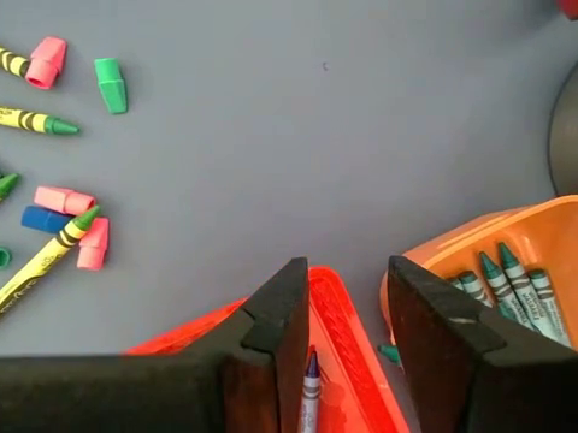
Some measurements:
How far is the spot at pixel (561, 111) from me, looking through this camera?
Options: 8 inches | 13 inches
8 inches

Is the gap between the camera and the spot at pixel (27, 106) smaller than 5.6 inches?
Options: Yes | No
No

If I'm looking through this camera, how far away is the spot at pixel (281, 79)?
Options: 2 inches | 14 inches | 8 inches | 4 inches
8 inches

